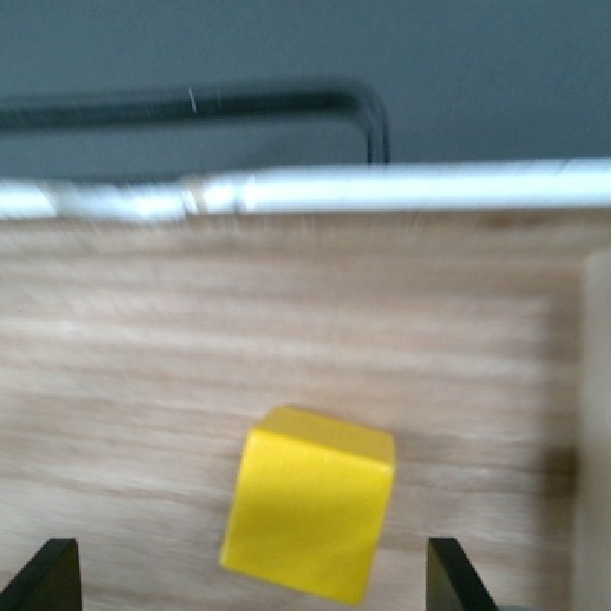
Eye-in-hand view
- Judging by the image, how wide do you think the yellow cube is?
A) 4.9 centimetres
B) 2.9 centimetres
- A
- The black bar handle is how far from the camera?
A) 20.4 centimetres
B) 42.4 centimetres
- A
